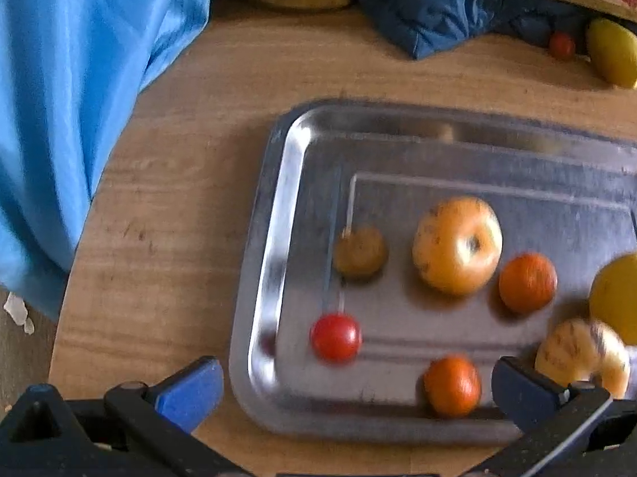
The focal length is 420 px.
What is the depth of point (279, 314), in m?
0.222
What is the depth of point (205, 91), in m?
0.286
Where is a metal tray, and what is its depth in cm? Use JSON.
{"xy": [579, 199], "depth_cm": 25.5}
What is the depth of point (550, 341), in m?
0.190
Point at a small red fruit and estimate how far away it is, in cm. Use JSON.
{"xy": [560, 42], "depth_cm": 29.8}
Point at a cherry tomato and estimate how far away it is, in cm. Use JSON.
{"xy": [336, 337], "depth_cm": 20.1}
